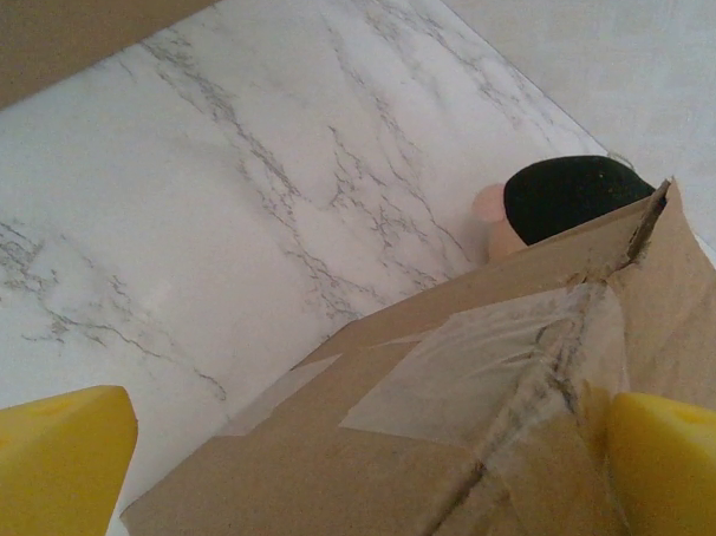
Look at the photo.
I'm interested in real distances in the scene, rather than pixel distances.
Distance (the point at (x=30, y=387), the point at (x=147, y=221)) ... 8 centimetres
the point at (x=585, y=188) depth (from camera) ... 25 centimetres
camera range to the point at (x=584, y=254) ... 11 centimetres
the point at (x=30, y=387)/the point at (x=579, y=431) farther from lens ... The point at (x=30, y=387)
